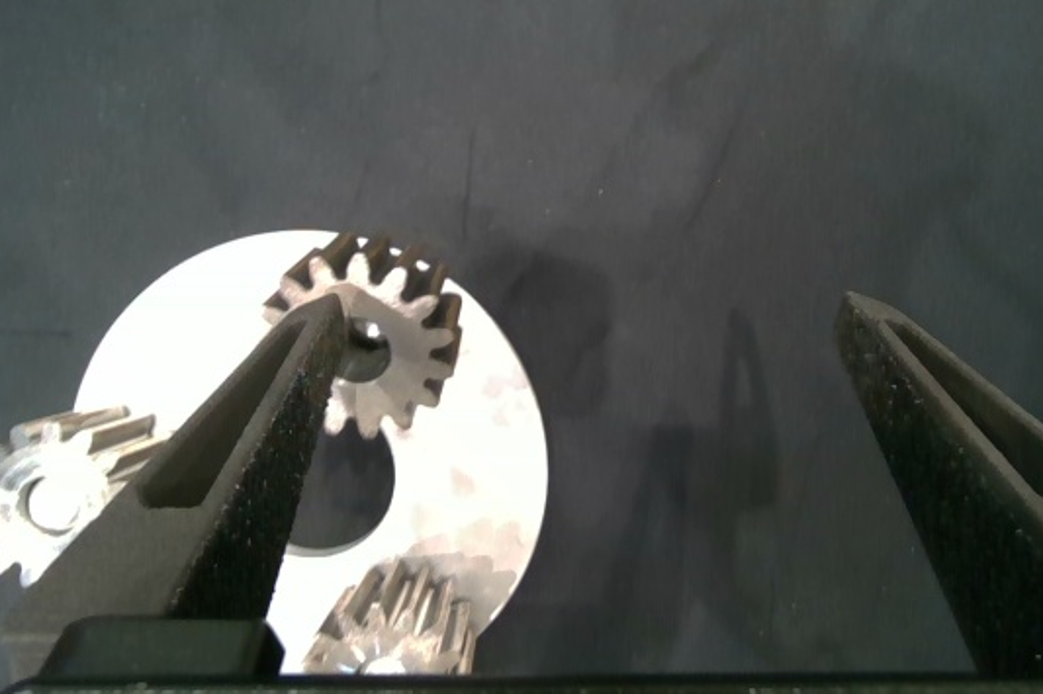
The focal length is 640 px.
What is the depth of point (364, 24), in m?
0.182
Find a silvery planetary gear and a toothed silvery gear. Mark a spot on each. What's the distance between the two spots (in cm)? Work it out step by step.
Silvery planetary gear: pixel (394, 632), depth ~ 17.3 cm
Toothed silvery gear: pixel (73, 456), depth ~ 16.0 cm
Offset in the image plane ~ 9.4 cm
Depth offset = 17.3 - 16.0 = 1.3 cm
Total distance = sqrt(offset in the image plane**2 + depth offset**2) = sqrt(9.4**2 + 1.3**2) = 9.5 cm
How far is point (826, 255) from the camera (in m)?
0.188
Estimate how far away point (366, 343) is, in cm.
13.7
